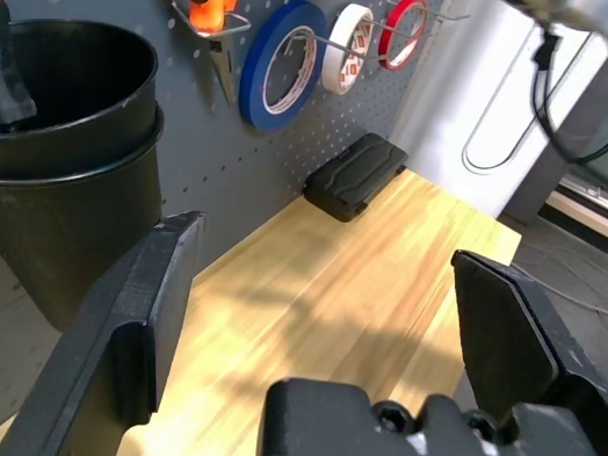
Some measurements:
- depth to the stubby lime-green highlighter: No stubby lime-green highlighter visible.
- the spot at pixel (246,192)/the black box farther from lens: The black box.
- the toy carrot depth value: Not visible.
- distant one of the spot at pixel (458,244), the spot at pixel (344,325): The spot at pixel (458,244).
